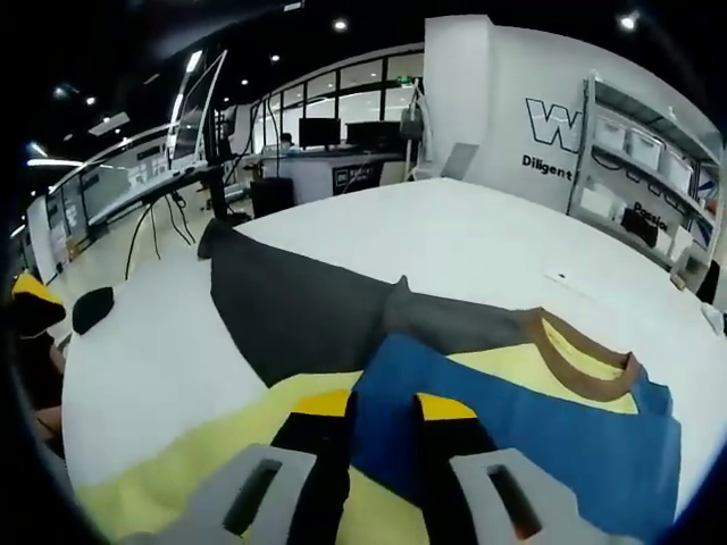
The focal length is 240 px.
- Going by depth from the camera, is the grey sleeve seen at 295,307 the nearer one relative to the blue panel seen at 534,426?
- no
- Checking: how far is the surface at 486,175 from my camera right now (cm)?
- about 210.3 centimetres
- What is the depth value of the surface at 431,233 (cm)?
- about 34.6 centimetres
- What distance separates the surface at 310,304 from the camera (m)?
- about 0.197 metres
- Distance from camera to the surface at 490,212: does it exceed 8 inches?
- yes
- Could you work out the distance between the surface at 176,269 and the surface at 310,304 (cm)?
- about 23.0 centimetres
